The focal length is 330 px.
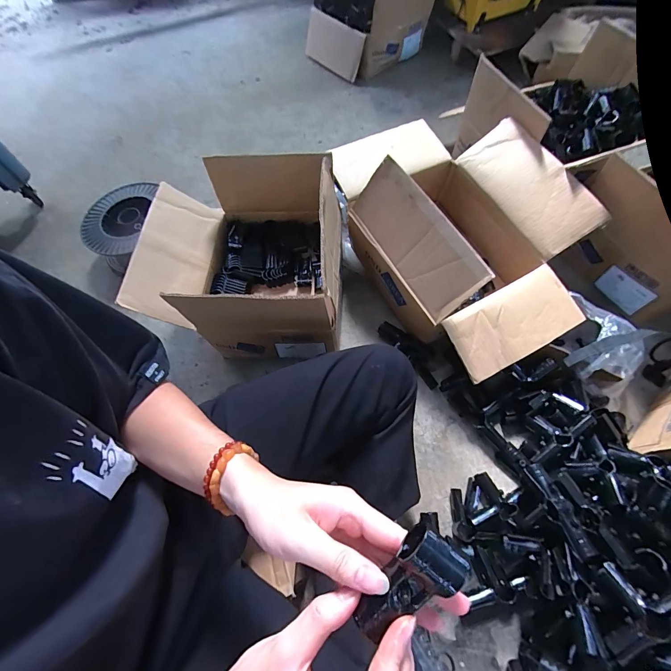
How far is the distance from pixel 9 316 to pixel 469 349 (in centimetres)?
61.1

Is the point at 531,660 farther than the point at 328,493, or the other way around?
the point at 531,660

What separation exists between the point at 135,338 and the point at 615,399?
2.788ft

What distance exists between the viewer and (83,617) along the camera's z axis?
232mm

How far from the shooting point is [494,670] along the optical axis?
19.99 inches

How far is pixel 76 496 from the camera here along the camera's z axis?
0.803 feet

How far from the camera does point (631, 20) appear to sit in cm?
112.9

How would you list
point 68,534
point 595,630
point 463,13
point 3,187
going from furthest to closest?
1. point 463,13
2. point 3,187
3. point 595,630
4. point 68,534

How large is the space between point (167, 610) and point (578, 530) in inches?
21.49

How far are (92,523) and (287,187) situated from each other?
0.665 m

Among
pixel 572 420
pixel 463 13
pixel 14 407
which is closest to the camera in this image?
pixel 14 407

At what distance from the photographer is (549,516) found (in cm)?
50.9

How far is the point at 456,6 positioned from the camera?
121.6cm

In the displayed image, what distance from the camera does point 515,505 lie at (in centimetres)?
56.3

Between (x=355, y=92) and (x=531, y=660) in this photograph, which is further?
(x=355, y=92)

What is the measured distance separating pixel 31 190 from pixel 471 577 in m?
1.600

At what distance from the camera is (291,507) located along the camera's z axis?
0.788 ft

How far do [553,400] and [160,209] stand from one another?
87.3cm

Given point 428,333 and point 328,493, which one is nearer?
point 328,493

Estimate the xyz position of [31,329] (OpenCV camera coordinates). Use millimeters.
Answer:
(-200, -4, 219)

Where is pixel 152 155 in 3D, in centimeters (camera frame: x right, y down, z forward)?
(-68.3, -67.5, 124.5)

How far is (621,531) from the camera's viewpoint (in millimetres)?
493

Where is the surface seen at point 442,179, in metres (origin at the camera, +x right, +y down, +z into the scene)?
(0.252, -0.366, 0.782)
